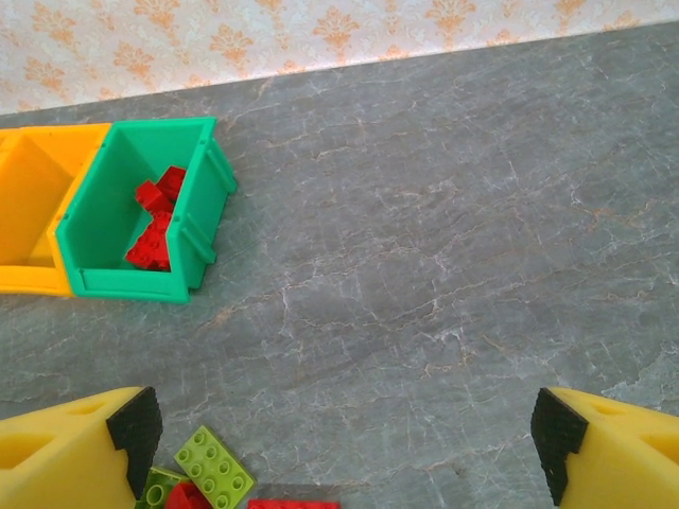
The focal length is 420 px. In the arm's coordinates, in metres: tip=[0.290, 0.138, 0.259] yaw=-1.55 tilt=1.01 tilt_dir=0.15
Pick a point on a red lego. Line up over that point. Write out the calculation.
Red lego: pixel (189, 490)
Spot straight below the gripper: (410, 470)
Error right in the image ≈ -0.159 m
Error up in the image ≈ -0.014 m
Image right, in the arm's axes = (cos(yaw), sin(yaw)) = (cos(-1.55), sin(-1.55)) = (0.021, -1.000)
Image up, in the arm's axes = (-sin(yaw), cos(yaw)) = (1.000, 0.021)
Move = error right × image right + error up × image up = -0.159 × (0.021, -1.000) + (-0.014) × (1.000, 0.021) = (-0.017, 0.159) m
Target = tip + move = (0.290, 0.138) + (-0.017, 0.159) = (0.273, 0.297) m
Length of the move = √((-0.017)² + 0.159²) = 0.160 m
Lined up to begin with (within 0.02 m)? 0.160 ≥ 0.02, so no
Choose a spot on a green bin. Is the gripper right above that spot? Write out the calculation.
Green bin: pixel (102, 223)
Spot straight below the gripper: (410, 470)
Error right in the image ≈ -0.286 m
Error up in the image ≈ 0.217 m
Image right, in the arm's axes = (cos(yaw), sin(yaw)) = (cos(-1.55), sin(-1.55)) = (0.021, -1.000)
Image up, in the arm's axes = (-sin(yaw), cos(yaw)) = (1.000, 0.021)
Move = error right × image right + error up × image up = -0.286 × (0.021, -1.000) + 0.217 × (1.000, 0.021) = (0.211, 0.291) m
Target = tip + move = (0.290, 0.138) + (0.211, 0.291) = (0.501, 0.429) m
Length of the move = √(0.211² + 0.291²) = 0.359 m
Lined up (within 0.02 m)? 0.359 ≥ 0.02, so no
